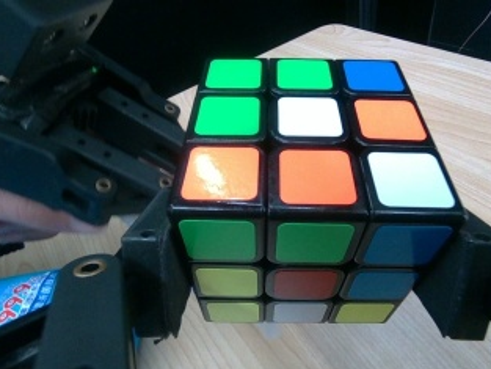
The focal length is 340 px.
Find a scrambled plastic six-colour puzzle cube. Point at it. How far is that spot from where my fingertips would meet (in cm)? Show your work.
Where the fingertips would meet: at (289, 214), depth ≈ 11.2 cm
Scrambled plastic six-colour puzzle cube: at (317, 211), depth ≈ 6.8 cm
Ahead = object depth - fingertip depth = 6.8 - 11.2 = -4.4 cm
Right of the fingertips ≈ 0.2 cm
Down from the fingertips ≈ -0.4 cm
Total distance = sqrt(ahead^2 + right^2 + down^2) = sqrt((-4.4)^2 + 0.2^2 + (-0.4)^2) = 4.4 cm
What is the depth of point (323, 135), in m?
0.08
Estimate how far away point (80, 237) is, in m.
0.28
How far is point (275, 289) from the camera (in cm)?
8.8
